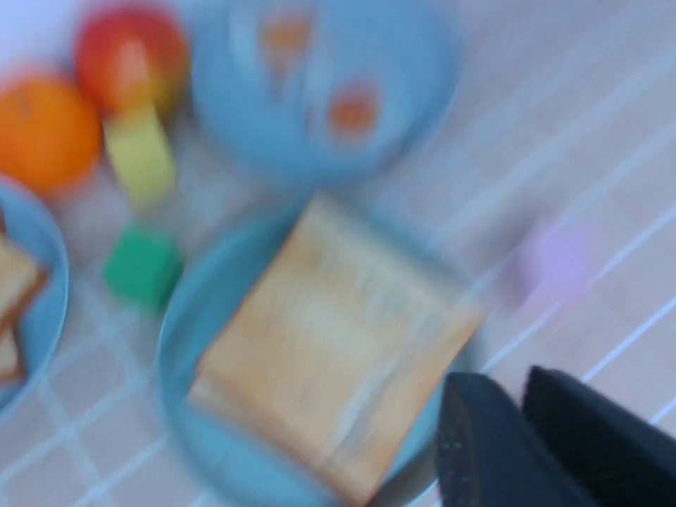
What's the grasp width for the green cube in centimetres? 4.2
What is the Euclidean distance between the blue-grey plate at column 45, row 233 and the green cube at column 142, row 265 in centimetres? 8.1
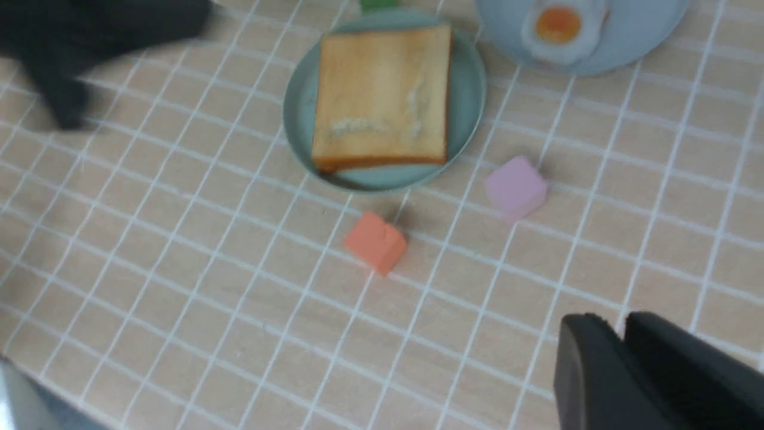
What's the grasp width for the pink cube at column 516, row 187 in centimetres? 4.6
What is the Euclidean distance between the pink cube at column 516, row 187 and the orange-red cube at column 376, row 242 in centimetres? 12.0
